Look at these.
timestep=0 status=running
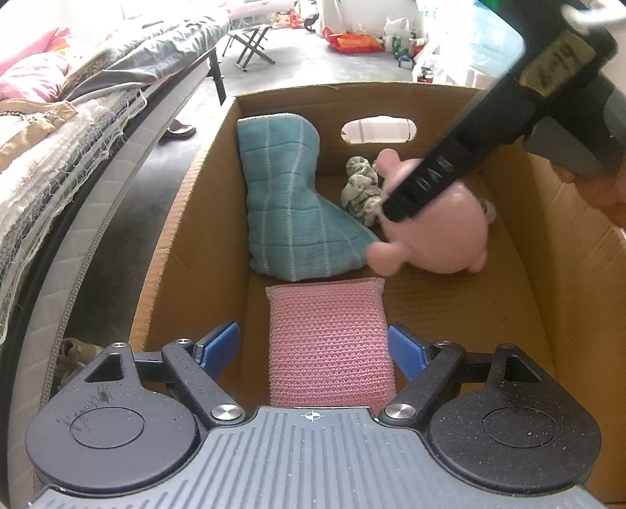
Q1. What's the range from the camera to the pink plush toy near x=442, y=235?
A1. 190 mm

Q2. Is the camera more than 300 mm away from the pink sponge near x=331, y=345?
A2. Nope

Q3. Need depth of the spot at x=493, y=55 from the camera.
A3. 606 mm

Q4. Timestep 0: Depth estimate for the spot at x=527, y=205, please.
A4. 212 mm

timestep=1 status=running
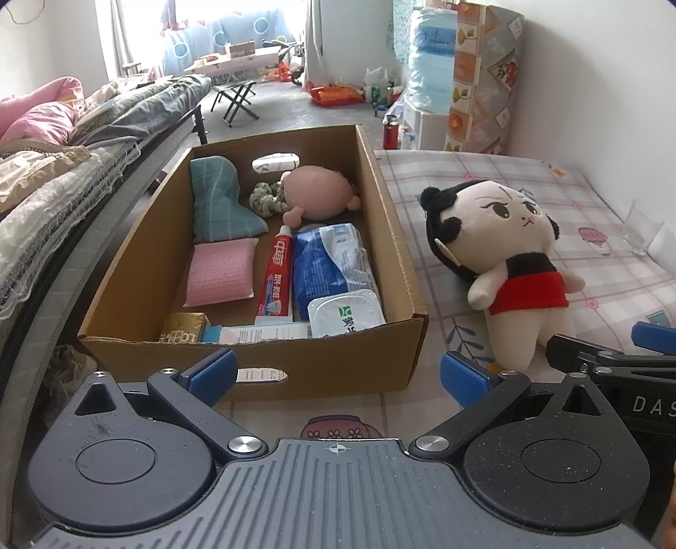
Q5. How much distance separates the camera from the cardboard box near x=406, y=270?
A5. 225 mm

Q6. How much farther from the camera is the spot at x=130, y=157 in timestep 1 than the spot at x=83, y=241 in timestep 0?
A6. 208 mm

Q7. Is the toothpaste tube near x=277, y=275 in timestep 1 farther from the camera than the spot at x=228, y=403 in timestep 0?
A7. Yep

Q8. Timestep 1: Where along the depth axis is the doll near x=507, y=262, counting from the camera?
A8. 268 mm

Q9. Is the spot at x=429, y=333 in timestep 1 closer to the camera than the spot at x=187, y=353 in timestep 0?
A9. Nope

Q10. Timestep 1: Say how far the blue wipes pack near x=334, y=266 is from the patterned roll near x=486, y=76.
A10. 746 mm

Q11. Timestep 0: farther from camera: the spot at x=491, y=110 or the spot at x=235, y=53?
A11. The spot at x=235, y=53

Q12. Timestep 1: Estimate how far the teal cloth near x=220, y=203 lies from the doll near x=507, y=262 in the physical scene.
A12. 367 mm

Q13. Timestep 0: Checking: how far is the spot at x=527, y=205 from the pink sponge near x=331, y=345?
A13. 211 mm

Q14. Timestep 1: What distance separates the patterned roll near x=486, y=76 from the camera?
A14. 658 mm

